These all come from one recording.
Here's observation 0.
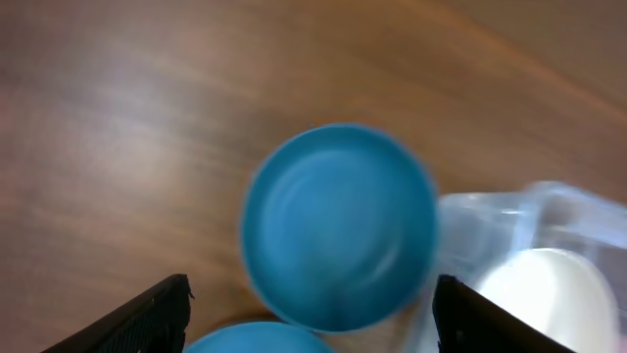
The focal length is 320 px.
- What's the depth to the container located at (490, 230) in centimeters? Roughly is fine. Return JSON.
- {"answer_cm": 39}
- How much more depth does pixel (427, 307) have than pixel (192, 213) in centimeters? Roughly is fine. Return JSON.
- {"answer_cm": 5}
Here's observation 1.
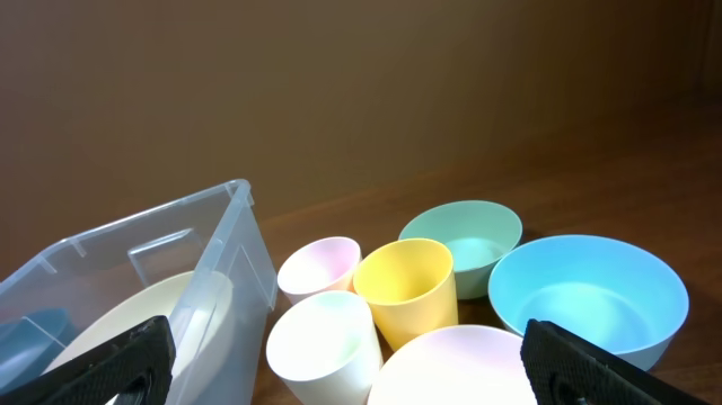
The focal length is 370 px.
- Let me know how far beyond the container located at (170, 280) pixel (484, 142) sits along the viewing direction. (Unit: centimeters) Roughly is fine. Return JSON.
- {"answer_cm": 18}
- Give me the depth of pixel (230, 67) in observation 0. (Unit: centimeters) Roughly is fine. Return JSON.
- {"answer_cm": 33}
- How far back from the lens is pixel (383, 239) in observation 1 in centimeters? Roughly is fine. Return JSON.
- {"answer_cm": 48}
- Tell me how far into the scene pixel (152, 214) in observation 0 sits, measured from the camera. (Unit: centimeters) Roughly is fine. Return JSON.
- {"answer_cm": 32}
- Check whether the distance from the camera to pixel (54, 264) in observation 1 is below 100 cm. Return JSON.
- {"answer": true}
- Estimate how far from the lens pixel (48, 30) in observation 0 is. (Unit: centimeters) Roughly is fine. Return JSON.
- {"answer_cm": 30}
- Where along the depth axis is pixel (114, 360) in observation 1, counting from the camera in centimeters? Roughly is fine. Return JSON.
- {"answer_cm": 7}
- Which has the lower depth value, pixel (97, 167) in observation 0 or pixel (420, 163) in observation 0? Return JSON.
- {"answer": "pixel (97, 167) in observation 0"}
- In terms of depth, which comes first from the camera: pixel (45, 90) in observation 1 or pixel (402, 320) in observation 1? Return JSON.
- {"answer": "pixel (402, 320) in observation 1"}
